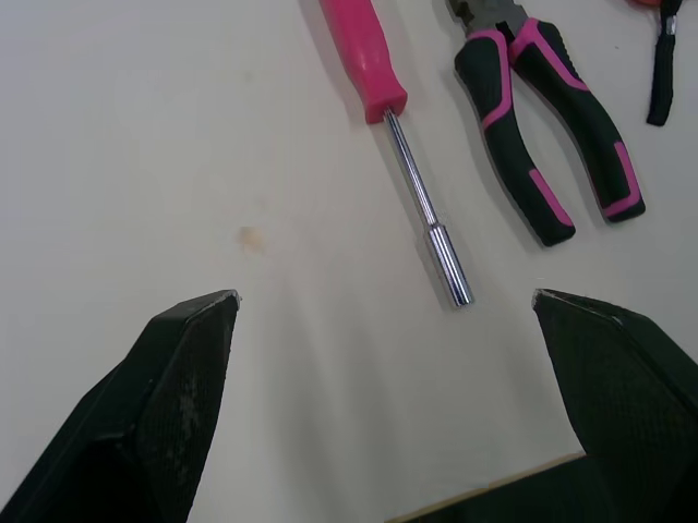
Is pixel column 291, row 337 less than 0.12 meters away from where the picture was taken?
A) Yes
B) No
B) No

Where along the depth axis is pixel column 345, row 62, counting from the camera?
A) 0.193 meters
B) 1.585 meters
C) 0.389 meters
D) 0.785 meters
A) 0.193 meters

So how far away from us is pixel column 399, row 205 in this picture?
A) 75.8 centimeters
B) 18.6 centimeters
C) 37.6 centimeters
B) 18.6 centimeters

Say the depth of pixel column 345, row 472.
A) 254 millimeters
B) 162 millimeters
B) 162 millimeters

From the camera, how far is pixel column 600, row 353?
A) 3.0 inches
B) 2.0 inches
A) 3.0 inches

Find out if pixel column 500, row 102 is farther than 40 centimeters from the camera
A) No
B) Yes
A) No

